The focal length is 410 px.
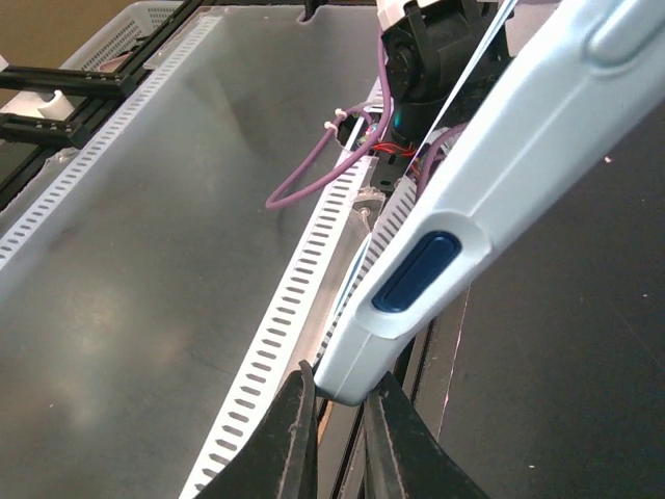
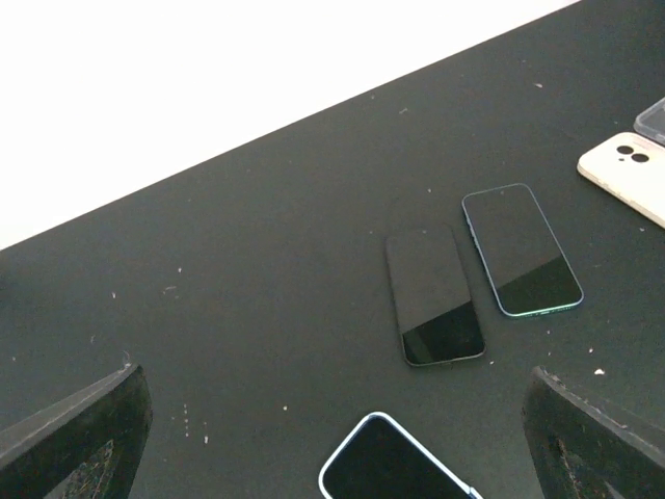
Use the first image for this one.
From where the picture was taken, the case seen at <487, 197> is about 54 millimetres away.
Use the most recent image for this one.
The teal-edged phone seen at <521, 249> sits 344 millimetres from the gripper's fingertips.
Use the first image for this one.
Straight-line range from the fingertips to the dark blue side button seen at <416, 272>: 44 millimetres.
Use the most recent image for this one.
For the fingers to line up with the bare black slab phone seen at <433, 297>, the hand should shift 90 millimetres right.
